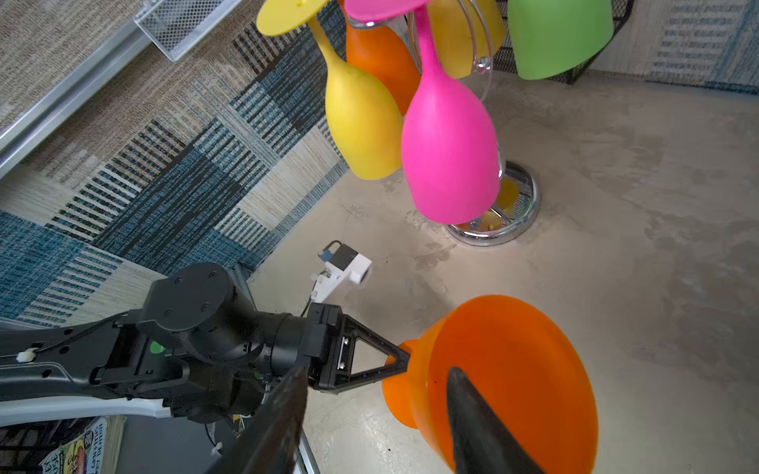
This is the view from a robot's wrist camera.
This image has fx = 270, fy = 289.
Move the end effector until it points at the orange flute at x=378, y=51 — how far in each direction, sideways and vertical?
Right 0.0 centimeters, then up 12.7 centimeters

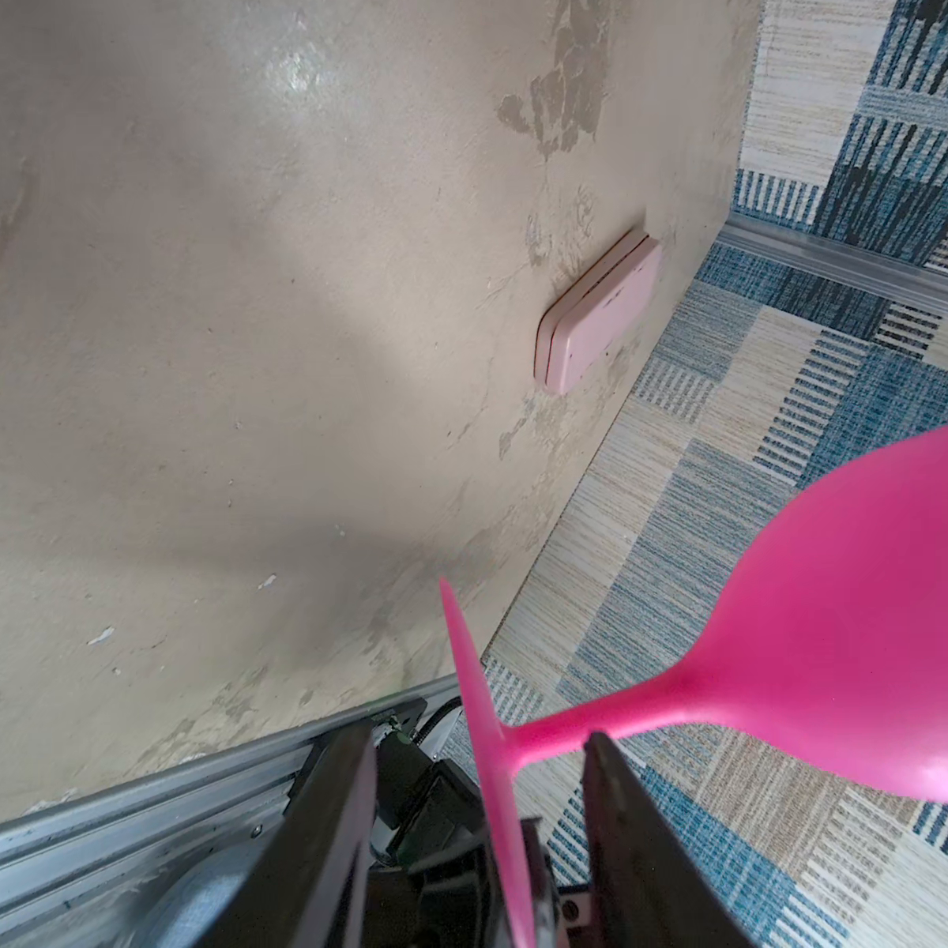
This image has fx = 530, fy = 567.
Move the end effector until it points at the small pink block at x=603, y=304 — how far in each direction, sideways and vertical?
Right 9.7 centimeters, then up 0.2 centimeters

